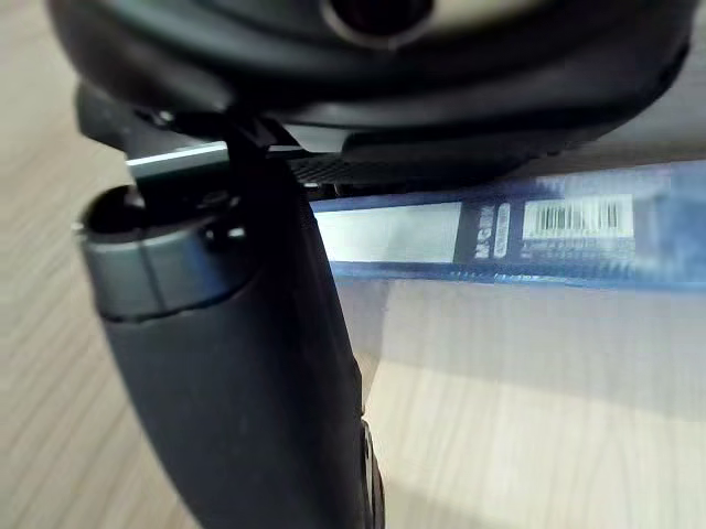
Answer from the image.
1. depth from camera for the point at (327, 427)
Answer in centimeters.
6.4 cm.
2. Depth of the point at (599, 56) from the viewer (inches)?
Roughly 1.7 in.
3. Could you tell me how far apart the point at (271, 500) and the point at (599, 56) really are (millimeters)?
About 88 mm.
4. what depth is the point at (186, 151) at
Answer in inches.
I'd estimate 1.8 in.
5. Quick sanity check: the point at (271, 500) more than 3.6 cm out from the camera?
yes
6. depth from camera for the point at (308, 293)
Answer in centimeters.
It's roughly 6.1 cm from the lens.
